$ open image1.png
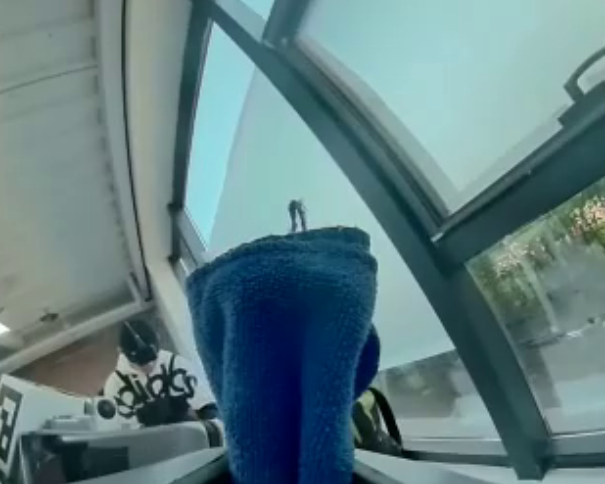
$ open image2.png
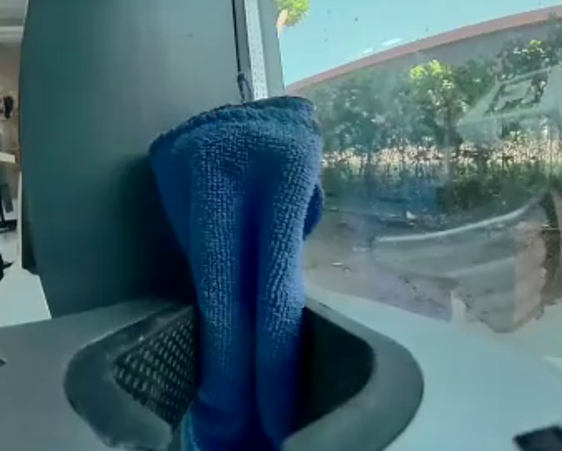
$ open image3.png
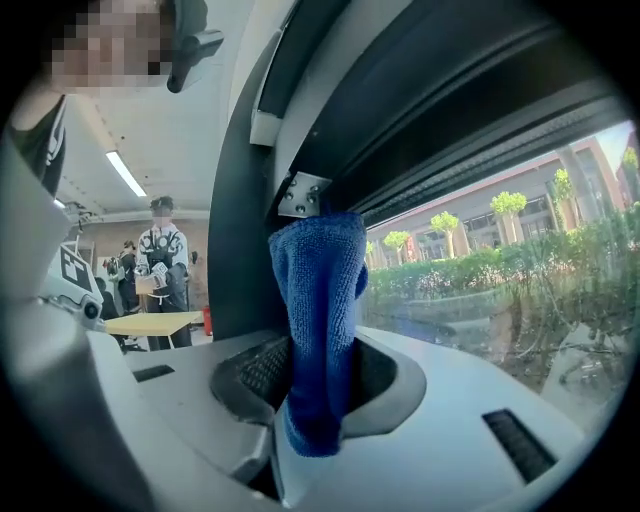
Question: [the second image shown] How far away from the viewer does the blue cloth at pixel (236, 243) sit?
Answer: 0.080 m

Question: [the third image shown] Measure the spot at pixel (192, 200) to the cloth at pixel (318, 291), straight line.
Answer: 3.969 m

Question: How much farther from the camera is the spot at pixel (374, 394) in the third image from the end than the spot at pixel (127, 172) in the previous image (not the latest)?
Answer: 0.964 m

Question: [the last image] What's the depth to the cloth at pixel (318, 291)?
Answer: 0.075 m

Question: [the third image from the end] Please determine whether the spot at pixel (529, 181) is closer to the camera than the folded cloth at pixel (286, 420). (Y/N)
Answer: N

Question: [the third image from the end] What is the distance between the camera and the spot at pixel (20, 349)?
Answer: 2.544 m

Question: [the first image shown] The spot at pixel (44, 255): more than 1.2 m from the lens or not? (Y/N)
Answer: Y

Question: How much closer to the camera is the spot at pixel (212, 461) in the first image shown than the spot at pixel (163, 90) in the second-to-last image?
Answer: 0.025 m

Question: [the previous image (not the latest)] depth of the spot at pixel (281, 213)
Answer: 0.078 m

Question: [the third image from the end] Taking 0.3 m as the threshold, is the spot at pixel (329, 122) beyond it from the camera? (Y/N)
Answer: Y

